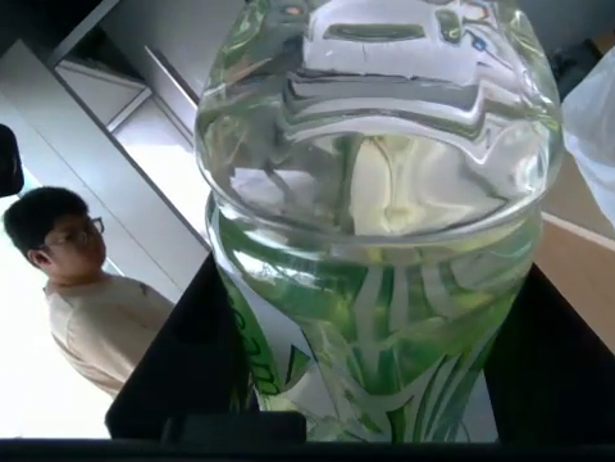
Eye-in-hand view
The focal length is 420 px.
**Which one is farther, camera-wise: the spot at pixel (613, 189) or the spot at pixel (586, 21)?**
the spot at pixel (586, 21)

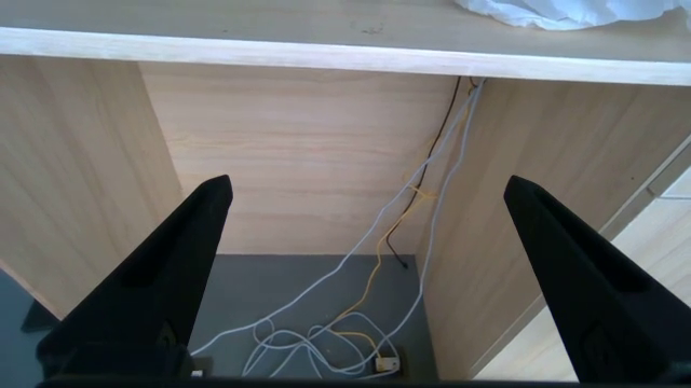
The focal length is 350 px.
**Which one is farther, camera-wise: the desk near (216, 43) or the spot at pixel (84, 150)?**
the spot at pixel (84, 150)

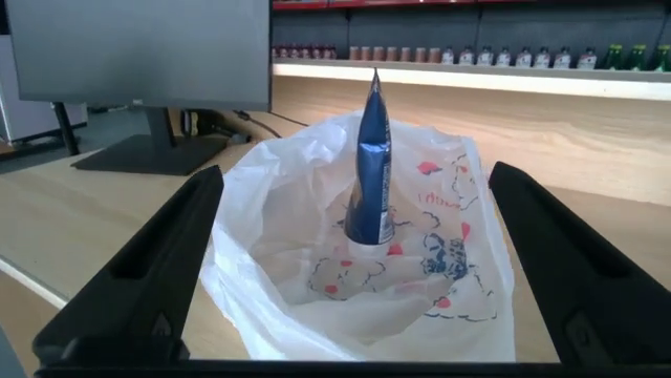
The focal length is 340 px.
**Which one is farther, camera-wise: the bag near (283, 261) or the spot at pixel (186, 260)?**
the bag near (283, 261)

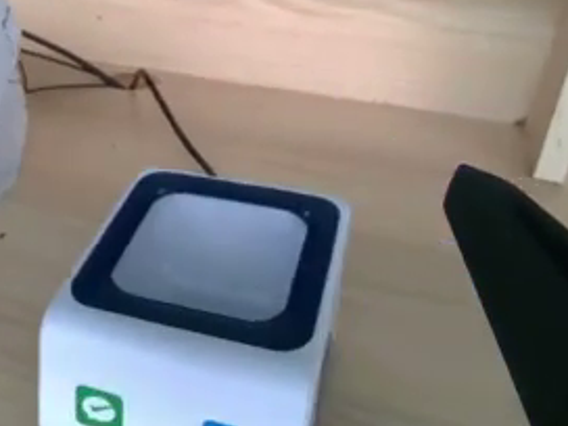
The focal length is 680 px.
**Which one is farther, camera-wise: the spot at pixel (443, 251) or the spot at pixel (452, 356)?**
the spot at pixel (443, 251)

